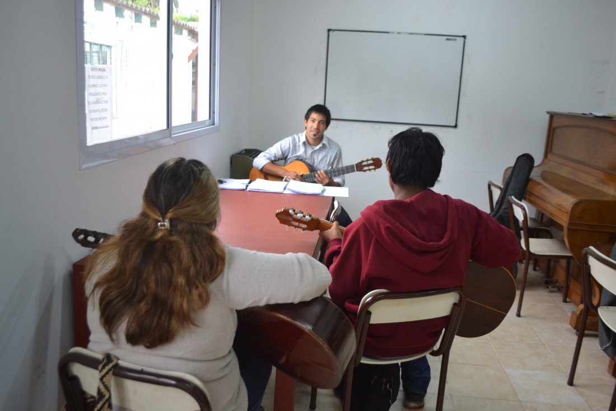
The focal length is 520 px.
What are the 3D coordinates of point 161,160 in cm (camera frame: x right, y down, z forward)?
(-75, -23, 264)

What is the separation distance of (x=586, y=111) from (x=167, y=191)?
4.66 metres

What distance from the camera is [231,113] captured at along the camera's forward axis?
4289 mm

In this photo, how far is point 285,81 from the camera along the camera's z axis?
4.98m

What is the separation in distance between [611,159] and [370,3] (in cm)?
247

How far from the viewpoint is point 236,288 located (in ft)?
4.14

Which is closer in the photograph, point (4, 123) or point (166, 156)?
point (4, 123)

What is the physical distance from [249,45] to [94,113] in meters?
2.99

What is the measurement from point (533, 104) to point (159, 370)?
4.62m

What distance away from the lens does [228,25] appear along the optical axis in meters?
3.96

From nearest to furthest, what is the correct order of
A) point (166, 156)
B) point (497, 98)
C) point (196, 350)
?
1. point (196, 350)
2. point (166, 156)
3. point (497, 98)

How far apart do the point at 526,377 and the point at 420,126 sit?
9.26 ft

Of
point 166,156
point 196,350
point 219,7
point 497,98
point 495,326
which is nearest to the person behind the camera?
point 196,350

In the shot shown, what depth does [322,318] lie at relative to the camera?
1383 millimetres

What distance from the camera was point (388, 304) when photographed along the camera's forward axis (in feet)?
5.54

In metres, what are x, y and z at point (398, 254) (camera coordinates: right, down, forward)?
(0.30, 0.16, 1.71)

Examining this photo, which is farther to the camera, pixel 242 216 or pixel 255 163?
pixel 255 163

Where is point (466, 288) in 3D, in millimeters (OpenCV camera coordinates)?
(648, 341, 2129)

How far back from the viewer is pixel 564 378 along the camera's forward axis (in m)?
2.69

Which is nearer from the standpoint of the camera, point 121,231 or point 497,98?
point 121,231

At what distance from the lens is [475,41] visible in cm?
475

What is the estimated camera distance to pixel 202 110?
12.2 feet

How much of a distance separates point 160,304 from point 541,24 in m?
4.65
